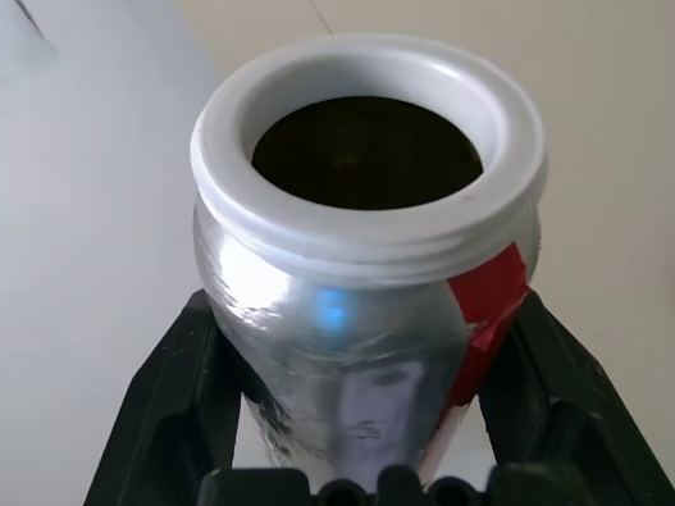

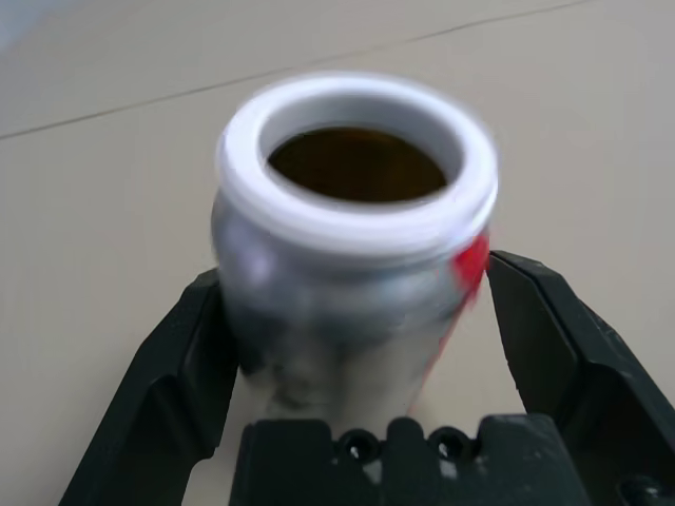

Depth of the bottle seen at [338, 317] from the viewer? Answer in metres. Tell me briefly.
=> The camera is 0.080 m from the bottle seen at [338, 317].
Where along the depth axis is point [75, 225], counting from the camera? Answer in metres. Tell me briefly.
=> 0.264 m or so.
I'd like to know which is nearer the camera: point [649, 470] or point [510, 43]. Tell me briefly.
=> Point [649, 470] is closer.
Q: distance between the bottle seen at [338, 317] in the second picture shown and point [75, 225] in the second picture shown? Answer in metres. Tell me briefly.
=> They're about 0.251 m apart.
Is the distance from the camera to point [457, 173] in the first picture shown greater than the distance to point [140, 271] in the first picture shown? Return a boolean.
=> False
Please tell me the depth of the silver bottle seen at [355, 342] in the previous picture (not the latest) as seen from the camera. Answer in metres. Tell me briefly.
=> 0.073 m from the camera.
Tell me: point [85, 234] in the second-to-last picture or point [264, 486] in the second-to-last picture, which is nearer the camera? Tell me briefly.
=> Pretty sure it's point [264, 486] in the second-to-last picture.
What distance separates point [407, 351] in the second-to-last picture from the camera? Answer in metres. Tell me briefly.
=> That's 0.074 m.
